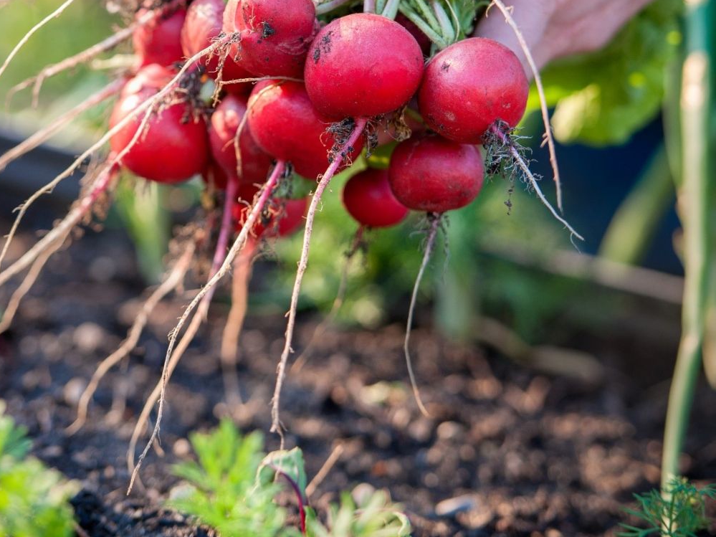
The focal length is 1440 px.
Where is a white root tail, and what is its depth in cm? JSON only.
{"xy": [192, 308], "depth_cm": 36.1}
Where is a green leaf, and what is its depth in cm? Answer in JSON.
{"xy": [617, 78], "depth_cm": 45.9}
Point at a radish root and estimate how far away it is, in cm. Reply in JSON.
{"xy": [304, 266], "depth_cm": 33.2}
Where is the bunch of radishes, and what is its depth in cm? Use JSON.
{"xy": [303, 46], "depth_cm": 34.6}
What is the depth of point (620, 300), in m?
0.568
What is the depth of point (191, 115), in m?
0.379
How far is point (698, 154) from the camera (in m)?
0.456
